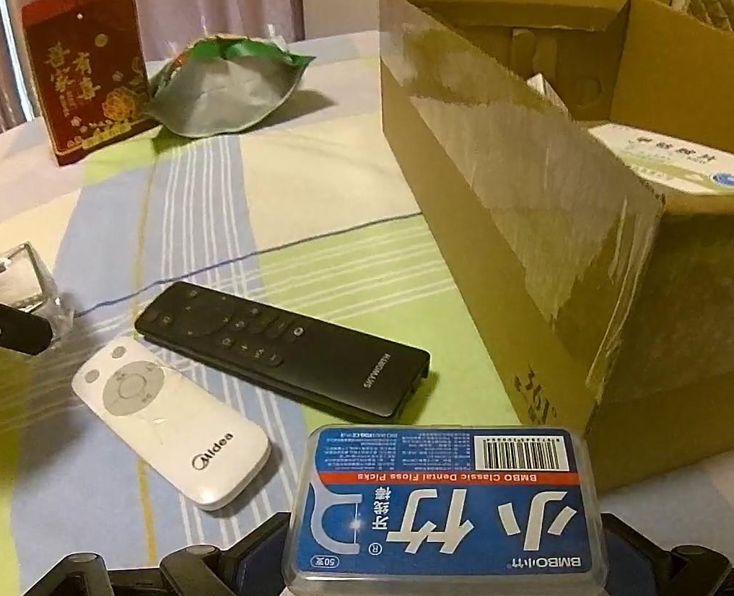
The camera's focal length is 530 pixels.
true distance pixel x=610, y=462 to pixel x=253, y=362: 5.7 inches
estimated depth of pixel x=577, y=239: 5.1 inches
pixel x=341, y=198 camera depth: 13.4 inches
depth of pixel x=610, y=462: 6.2 inches
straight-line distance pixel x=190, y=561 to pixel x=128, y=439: 5.2 inches
